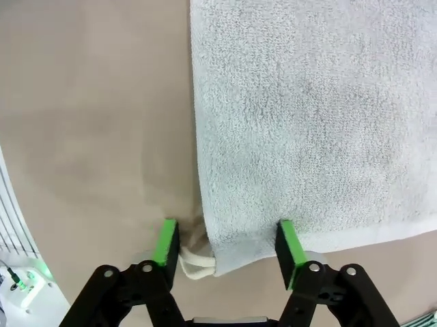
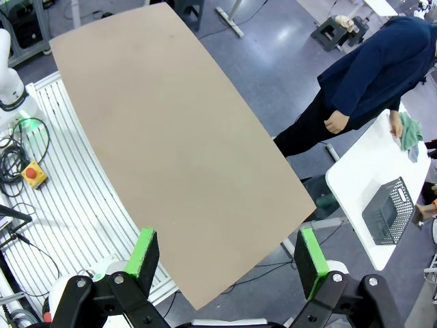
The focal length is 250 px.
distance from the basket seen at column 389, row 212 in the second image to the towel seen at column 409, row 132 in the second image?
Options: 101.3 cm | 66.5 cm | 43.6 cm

66.5 cm

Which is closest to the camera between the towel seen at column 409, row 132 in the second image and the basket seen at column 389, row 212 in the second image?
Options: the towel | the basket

the basket

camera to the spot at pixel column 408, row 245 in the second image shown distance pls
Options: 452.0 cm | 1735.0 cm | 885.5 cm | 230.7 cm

230.7 cm

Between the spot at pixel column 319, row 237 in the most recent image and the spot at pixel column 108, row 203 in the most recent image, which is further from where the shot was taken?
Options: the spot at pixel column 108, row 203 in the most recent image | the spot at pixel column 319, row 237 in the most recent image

the spot at pixel column 319, row 237 in the most recent image

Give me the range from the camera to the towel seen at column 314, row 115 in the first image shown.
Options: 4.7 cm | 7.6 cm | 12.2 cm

12.2 cm

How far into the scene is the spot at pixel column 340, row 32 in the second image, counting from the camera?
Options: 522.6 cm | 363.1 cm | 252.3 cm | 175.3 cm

252.3 cm

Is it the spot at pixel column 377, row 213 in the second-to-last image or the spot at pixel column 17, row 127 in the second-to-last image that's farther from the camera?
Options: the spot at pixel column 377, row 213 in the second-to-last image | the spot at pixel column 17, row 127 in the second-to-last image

the spot at pixel column 377, row 213 in the second-to-last image

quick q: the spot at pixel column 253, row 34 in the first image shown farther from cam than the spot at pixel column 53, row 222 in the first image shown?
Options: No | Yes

No

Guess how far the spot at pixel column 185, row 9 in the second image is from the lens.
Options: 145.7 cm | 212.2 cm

212.2 cm

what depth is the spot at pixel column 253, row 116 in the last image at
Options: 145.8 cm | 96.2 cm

96.2 cm

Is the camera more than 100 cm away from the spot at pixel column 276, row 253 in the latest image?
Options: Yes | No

Yes

